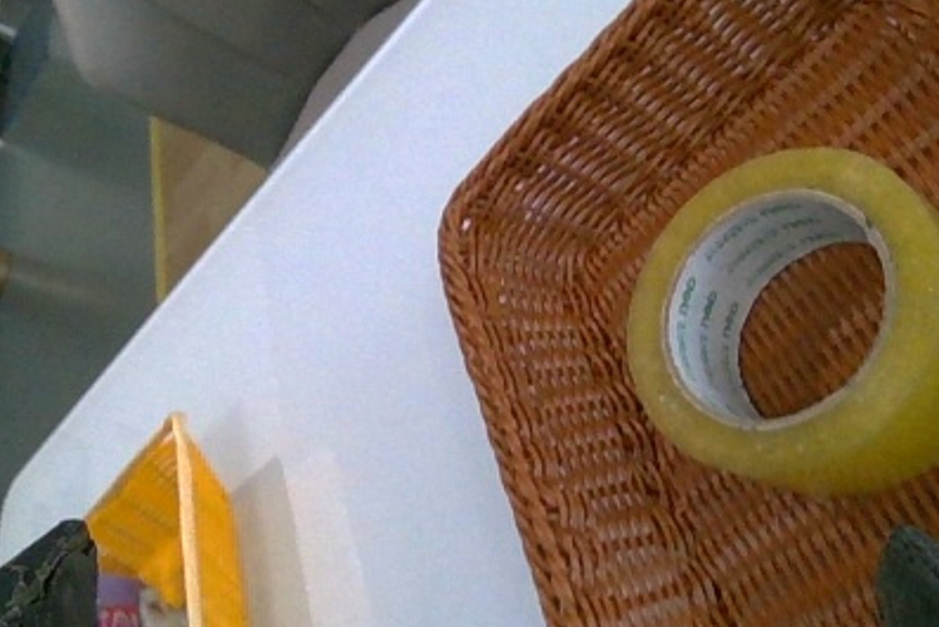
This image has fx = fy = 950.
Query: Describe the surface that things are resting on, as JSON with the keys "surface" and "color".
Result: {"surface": "smooth tabletop", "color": "white"}
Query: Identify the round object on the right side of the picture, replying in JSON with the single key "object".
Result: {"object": "roll of yellowish clear packing tape"}
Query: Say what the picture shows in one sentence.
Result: A roll of yellowish tape sits in a brown woven basket on a white table, with a yellow-orange basket at the lower left and dark gripper tips at the bottom edges.
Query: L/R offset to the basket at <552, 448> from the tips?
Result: 5.0 cm right
